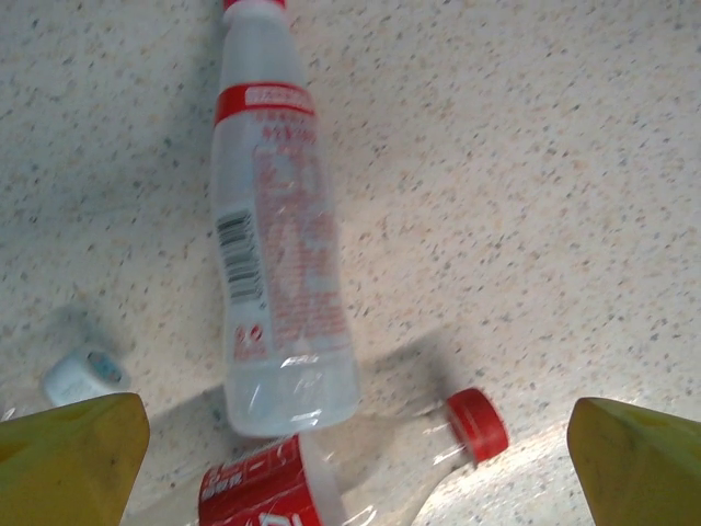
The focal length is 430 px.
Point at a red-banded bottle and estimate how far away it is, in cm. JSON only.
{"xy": [279, 240], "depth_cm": 16.3}
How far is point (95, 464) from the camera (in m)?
0.078
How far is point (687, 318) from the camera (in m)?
0.226
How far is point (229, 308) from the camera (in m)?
0.168
